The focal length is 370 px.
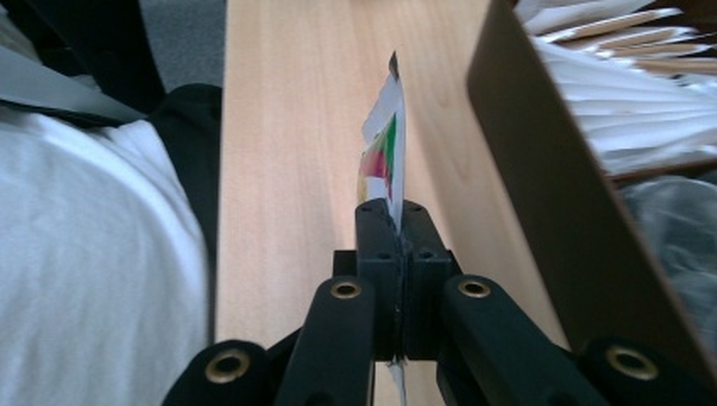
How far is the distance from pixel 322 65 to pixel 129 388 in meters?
0.189

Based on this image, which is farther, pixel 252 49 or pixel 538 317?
pixel 252 49

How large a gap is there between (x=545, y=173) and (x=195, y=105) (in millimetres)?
222

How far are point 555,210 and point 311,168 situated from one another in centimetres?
11.3

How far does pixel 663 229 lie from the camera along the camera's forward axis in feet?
0.384

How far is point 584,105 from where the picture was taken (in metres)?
0.142

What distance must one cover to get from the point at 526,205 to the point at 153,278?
175 millimetres

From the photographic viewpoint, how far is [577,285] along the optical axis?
13.9 centimetres

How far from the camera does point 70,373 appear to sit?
146 mm

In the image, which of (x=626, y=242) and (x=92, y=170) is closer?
(x=626, y=242)

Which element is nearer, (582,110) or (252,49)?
(582,110)

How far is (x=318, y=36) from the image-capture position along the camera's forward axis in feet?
0.764

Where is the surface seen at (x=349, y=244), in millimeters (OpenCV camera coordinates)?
(-4, 19, 171)

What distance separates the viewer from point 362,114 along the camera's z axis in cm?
20.5

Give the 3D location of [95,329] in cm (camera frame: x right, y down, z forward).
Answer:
(-11.1, 5.4, 15.5)

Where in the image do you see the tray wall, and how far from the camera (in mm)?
(550,178), 144 mm

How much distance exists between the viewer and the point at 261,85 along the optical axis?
21.5 centimetres

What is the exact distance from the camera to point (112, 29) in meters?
0.310
